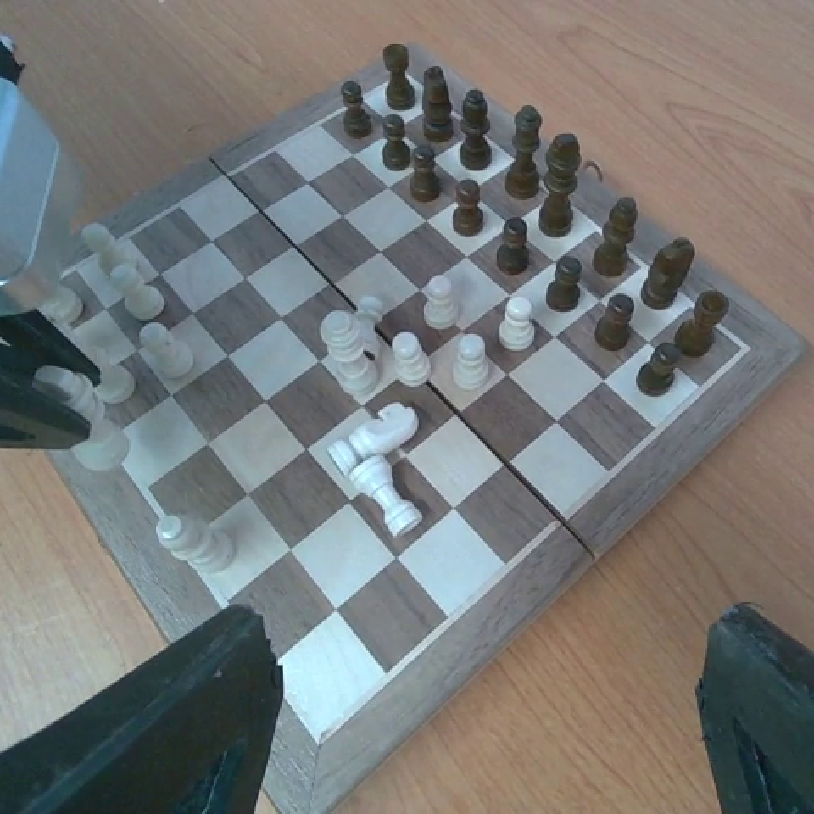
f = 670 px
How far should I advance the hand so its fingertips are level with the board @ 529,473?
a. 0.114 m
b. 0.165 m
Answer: b
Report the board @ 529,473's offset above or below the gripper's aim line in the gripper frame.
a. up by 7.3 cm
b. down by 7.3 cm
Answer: b
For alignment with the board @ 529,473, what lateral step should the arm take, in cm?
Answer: right by 1.7 cm
